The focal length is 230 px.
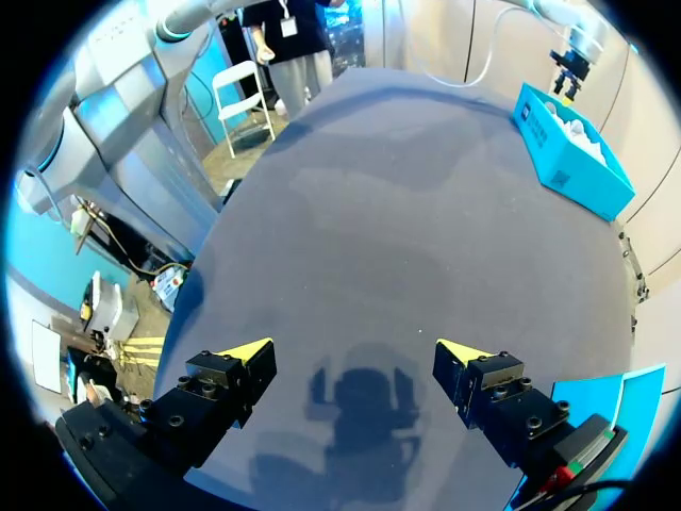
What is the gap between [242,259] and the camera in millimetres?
332

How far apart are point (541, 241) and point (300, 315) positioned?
42.1cm

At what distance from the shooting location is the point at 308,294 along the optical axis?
0.982ft

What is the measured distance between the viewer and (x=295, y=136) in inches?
18.28

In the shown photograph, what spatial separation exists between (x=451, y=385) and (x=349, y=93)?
758 millimetres

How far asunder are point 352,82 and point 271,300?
0.76 m

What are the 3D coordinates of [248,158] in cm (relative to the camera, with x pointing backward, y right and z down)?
(-166.4, -94.9, -91.6)

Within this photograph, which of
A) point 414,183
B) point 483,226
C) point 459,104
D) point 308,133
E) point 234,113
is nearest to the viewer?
point 483,226

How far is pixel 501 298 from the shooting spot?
0.27m

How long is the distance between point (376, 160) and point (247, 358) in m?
0.41

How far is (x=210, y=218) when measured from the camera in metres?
0.64

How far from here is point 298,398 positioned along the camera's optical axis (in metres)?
0.24

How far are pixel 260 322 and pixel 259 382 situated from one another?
219 mm

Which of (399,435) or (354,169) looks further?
(354,169)

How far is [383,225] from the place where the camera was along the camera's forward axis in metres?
0.34

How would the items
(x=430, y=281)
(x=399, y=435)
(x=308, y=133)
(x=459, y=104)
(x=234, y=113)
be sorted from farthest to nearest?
1. (x=234, y=113)
2. (x=459, y=104)
3. (x=308, y=133)
4. (x=430, y=281)
5. (x=399, y=435)

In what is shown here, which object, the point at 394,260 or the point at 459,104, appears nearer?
the point at 394,260

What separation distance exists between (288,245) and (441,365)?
289 mm

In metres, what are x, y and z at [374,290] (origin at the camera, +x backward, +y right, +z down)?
(-0.294, 0.024, 0.037)

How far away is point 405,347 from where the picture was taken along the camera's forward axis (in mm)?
259

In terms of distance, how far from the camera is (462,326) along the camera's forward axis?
0.858 feet

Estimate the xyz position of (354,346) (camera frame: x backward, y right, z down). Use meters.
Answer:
(-0.265, -0.001, 0.105)

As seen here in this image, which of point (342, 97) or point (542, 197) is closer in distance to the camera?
point (542, 197)
